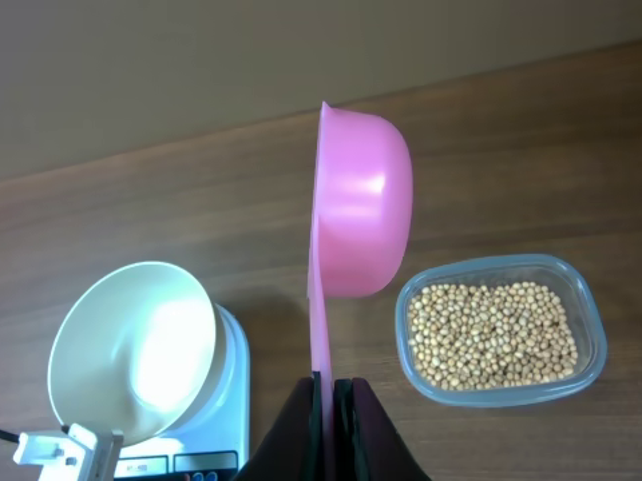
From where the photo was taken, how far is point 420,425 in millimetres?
398

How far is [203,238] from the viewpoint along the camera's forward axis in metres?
0.555

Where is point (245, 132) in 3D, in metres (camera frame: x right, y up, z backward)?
(-0.107, 0.153, -0.620)

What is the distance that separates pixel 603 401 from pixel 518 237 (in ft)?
0.563

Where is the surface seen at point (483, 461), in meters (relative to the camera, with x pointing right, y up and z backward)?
(0.142, -0.194, -0.373)

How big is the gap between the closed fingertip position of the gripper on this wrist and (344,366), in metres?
0.359

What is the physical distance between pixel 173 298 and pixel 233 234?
4.79 inches

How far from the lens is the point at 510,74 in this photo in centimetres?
54.9

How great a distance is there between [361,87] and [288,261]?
0.256 meters

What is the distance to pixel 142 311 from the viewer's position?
1.519 feet

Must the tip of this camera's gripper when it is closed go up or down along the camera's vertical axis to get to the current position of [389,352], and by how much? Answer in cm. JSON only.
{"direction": "down", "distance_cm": 7.8}

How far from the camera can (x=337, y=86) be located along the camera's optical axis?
573mm

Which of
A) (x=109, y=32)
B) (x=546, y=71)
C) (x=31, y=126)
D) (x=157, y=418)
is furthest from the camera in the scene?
(x=31, y=126)

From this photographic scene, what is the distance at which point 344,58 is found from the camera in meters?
0.534

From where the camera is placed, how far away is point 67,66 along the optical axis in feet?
1.721

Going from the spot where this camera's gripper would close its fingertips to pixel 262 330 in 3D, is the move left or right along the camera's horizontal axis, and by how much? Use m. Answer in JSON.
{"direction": "left", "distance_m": 0.066}

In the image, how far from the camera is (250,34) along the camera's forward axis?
19.62 inches

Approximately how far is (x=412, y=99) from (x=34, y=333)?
57.5cm

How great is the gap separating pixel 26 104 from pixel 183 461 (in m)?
0.492

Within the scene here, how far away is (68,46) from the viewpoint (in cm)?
50.1

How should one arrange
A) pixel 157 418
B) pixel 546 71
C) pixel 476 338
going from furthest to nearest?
1. pixel 546 71
2. pixel 157 418
3. pixel 476 338

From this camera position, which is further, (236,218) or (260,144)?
(260,144)

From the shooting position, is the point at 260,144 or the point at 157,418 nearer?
the point at 157,418

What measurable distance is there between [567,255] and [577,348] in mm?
112

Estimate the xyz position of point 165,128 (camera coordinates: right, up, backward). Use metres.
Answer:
(-0.224, 0.161, -0.629)

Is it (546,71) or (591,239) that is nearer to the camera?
(591,239)

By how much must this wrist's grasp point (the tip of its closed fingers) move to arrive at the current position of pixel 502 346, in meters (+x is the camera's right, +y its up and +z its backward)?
(0.153, -0.057, -0.273)
